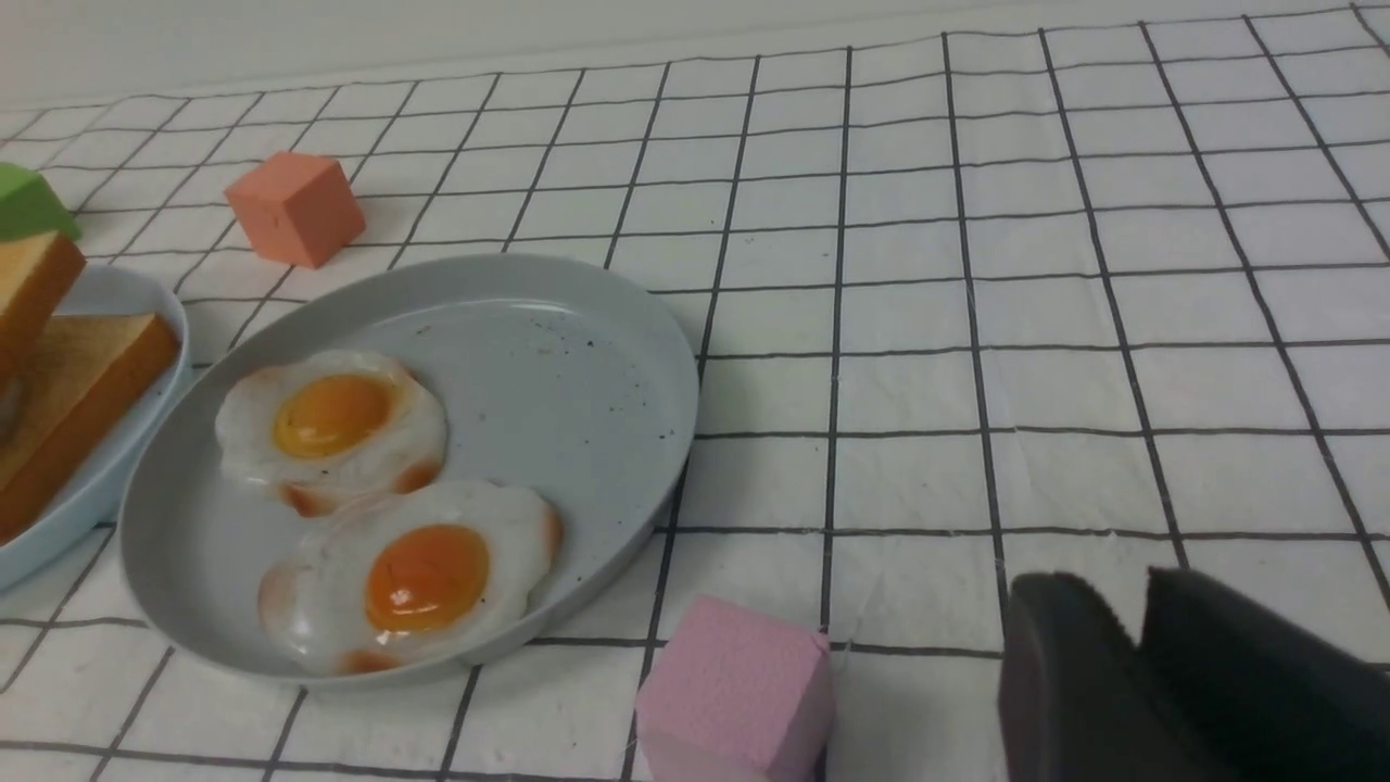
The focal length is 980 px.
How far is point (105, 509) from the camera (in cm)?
32.8
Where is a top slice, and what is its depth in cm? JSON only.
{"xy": [34, 278], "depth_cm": 35.5}
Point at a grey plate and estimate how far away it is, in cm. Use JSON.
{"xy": [564, 360], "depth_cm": 35.8}
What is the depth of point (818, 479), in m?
0.302
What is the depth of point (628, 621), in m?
0.274
